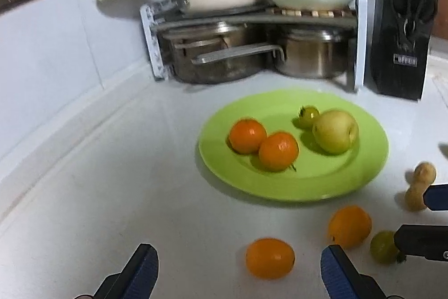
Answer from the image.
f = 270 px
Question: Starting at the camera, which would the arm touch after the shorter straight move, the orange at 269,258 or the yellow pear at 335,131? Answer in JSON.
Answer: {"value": "the orange"}

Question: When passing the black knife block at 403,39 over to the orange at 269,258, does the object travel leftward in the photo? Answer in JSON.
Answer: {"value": "yes"}

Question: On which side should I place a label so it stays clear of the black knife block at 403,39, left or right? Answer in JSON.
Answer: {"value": "left"}

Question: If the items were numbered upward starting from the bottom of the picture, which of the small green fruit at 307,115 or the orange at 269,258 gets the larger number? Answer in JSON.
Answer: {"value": "the small green fruit"}

